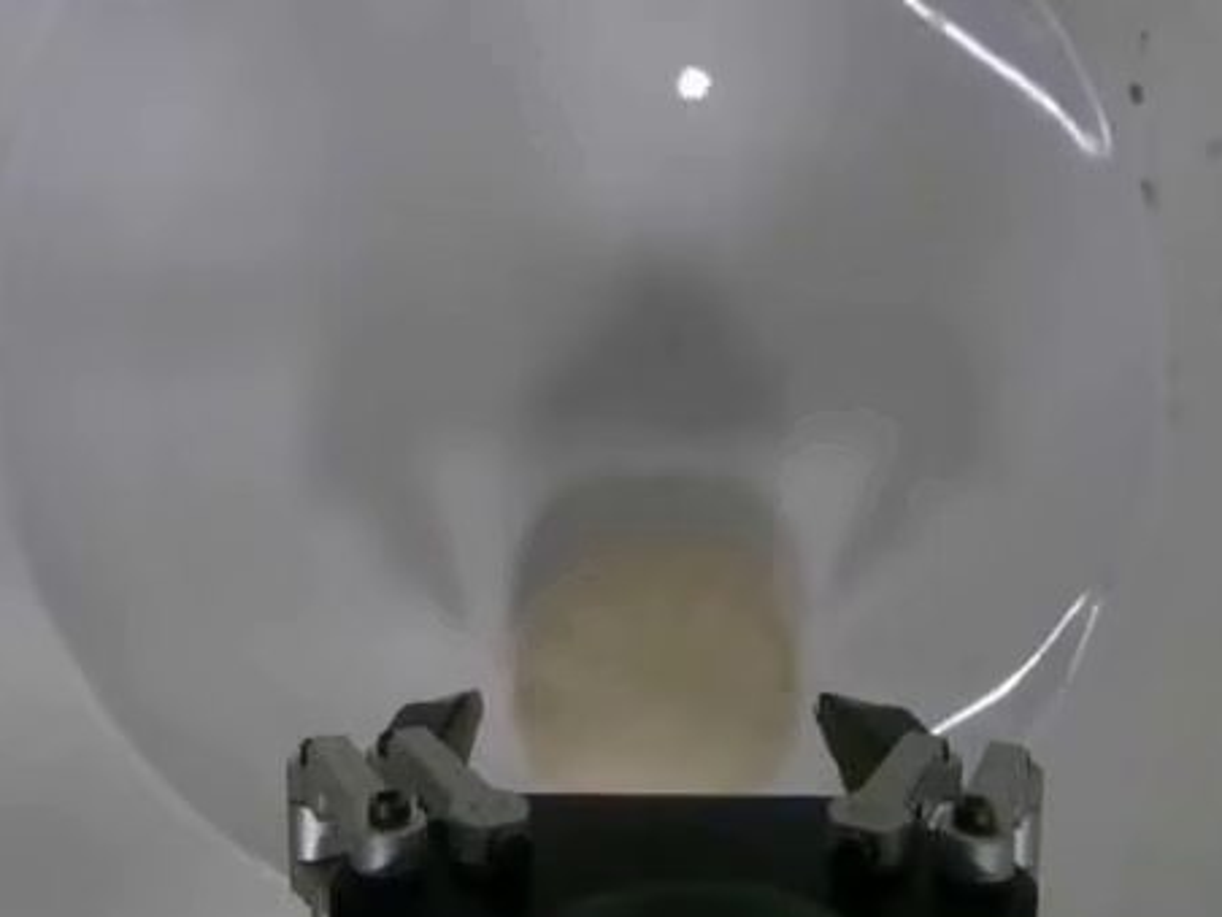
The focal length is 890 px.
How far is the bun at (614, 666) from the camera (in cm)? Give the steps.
True size ≈ 7.8 cm
Edge pixels: (517, 666), (793, 666)
Apparent size = 793 − 517 = 276 px
Distance = focal length × true size ÷ apparent size = 890 × 7.8 ÷ 276 = 25.2 cm
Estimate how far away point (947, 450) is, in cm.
25.2
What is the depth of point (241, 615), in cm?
24.1
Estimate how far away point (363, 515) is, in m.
0.242
